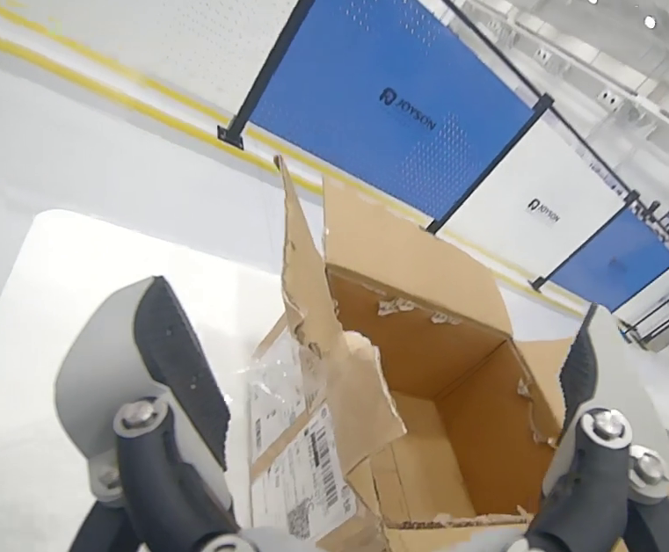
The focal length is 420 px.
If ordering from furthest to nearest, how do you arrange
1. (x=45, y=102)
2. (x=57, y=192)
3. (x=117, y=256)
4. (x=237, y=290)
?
(x=45, y=102)
(x=57, y=192)
(x=237, y=290)
(x=117, y=256)

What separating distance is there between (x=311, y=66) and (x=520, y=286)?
237.9 centimetres

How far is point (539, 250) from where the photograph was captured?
3.236 meters

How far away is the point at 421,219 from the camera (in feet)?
9.250

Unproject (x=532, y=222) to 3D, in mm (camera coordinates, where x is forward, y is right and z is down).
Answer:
(3001, 1473, -400)

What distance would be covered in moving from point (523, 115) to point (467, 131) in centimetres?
35.4

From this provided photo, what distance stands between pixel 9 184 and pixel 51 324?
1156 millimetres

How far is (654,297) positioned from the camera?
395.2 centimetres

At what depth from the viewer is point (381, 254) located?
1.497ft

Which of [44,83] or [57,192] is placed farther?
[44,83]

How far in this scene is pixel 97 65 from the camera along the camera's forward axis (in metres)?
1.933

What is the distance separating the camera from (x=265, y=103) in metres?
2.153

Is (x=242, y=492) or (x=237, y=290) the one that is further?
(x=237, y=290)

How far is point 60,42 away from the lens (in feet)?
6.190

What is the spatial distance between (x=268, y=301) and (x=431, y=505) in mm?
324

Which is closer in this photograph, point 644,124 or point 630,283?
point 630,283

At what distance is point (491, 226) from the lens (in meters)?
2.960

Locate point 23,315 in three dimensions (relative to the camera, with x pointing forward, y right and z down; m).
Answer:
(0.375, -0.264, 0.033)

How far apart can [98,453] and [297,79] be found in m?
2.237

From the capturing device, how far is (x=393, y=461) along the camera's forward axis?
1.581ft

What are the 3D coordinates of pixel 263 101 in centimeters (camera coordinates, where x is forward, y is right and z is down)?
(214.4, -35.1, -86.8)

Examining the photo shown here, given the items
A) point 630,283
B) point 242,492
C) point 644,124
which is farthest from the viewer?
point 644,124

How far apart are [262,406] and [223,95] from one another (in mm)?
2040
